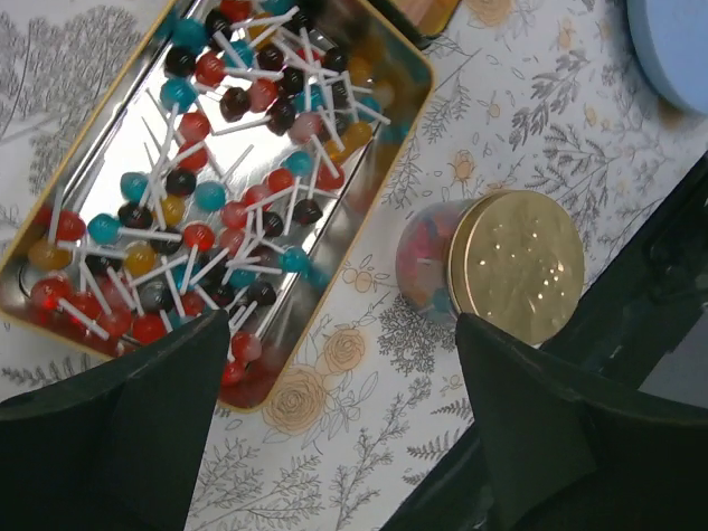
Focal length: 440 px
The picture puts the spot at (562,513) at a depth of 3.1 inches.
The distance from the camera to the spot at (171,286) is 8.1 inches.
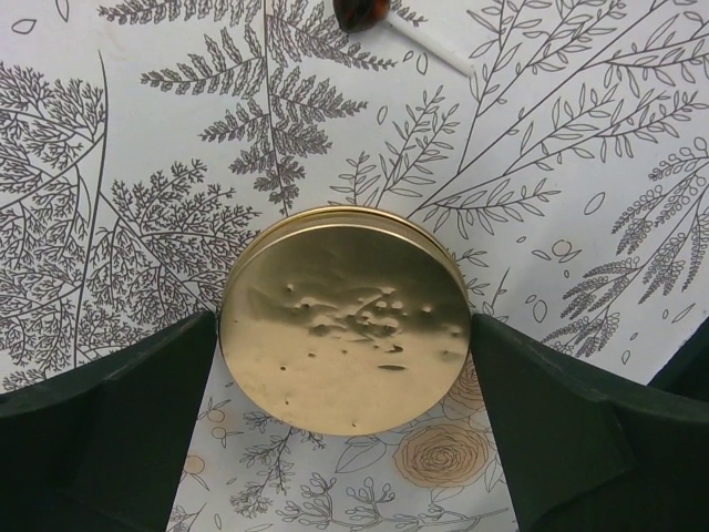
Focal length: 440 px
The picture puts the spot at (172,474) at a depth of 4.5 inches.
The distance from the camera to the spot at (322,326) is 5.5 inches.
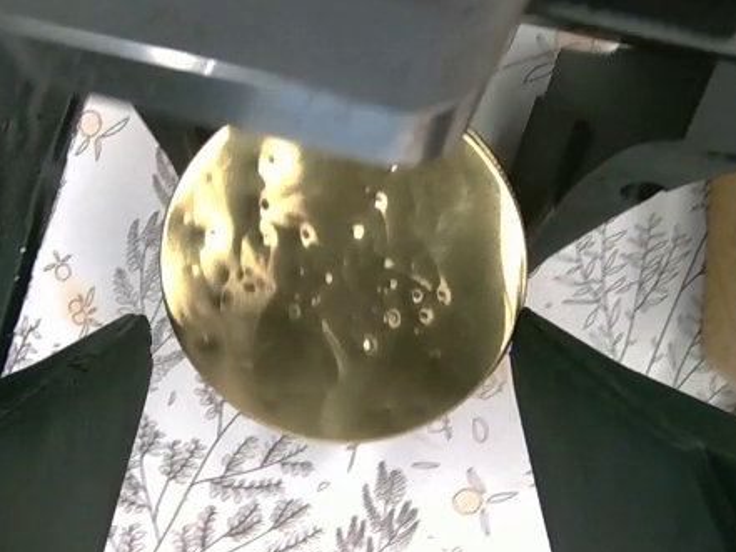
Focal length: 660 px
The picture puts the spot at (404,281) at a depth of 5.6 inches.
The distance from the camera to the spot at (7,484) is 3.3 inches.
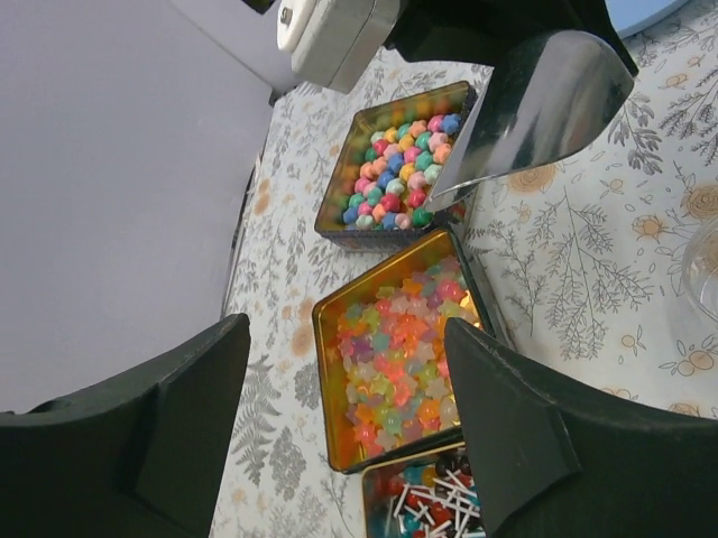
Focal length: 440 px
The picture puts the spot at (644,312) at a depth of 12.2 inches.
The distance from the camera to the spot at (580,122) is 6.1 inches.
